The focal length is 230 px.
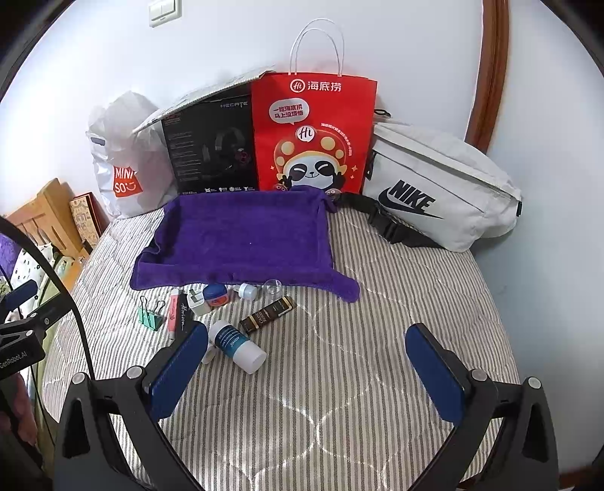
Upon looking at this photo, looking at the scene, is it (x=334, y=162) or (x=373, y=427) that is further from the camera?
(x=334, y=162)

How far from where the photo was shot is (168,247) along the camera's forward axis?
398 mm

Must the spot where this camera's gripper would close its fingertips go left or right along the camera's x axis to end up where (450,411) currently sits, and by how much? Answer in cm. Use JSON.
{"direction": "right", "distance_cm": 5.0}

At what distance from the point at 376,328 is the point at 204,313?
25.5 centimetres

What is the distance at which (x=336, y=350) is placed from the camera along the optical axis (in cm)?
29.2

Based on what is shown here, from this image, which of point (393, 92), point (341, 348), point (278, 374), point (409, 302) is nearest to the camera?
point (278, 374)

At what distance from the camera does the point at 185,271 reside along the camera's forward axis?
0.334 m

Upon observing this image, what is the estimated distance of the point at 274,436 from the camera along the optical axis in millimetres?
212

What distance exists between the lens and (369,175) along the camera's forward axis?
0.468 m

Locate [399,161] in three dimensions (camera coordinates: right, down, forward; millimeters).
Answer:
(178, -184, 399)

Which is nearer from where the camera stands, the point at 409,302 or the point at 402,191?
the point at 409,302

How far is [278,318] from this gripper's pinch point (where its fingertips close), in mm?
206

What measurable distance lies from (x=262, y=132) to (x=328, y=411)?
0.473 metres

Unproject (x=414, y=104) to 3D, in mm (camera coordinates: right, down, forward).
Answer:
(260, -369, 433)

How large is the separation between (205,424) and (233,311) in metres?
0.172

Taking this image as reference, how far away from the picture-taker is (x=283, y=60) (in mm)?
361

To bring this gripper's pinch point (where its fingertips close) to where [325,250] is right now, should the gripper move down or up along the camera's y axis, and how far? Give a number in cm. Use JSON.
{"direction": "up", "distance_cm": 4.6}

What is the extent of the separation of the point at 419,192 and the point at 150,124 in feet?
1.723

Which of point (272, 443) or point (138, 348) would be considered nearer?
point (272, 443)

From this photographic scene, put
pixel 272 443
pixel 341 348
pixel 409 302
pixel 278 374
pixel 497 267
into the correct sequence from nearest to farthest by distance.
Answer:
pixel 272 443 → pixel 278 374 → pixel 341 348 → pixel 409 302 → pixel 497 267

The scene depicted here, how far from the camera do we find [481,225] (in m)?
0.341

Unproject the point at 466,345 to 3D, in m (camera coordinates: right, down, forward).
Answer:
(0.252, 0.140, 0.285)

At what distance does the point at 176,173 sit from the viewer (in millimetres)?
467

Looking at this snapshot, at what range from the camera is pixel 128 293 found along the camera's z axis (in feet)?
1.101

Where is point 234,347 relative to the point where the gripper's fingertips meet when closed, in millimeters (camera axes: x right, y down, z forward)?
(-88, 73, 128)

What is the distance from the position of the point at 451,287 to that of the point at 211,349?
404mm

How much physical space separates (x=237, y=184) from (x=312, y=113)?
0.236 m
